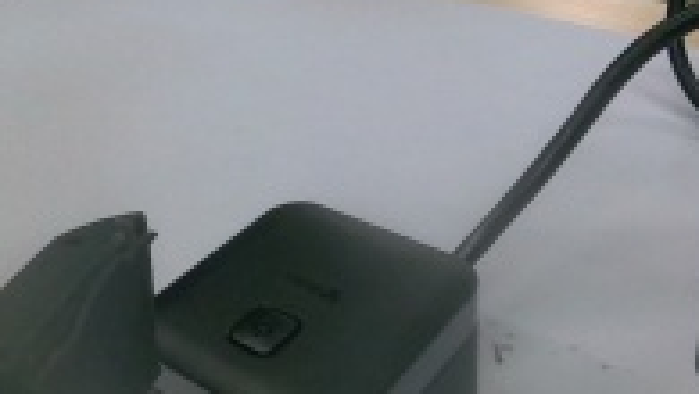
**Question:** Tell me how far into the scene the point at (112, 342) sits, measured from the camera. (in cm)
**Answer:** It's roughly 8.7 cm from the lens.

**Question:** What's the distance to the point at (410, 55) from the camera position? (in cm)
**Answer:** Somewhere near 39.6 cm.

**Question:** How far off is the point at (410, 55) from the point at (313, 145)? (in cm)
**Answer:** Around 9.2 cm, point to point.

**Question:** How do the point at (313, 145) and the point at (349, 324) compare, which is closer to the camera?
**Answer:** The closer one is the point at (349, 324).

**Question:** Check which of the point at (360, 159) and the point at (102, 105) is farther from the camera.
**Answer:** The more distant is the point at (102, 105).

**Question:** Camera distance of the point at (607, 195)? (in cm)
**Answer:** About 28.3 cm from the camera.

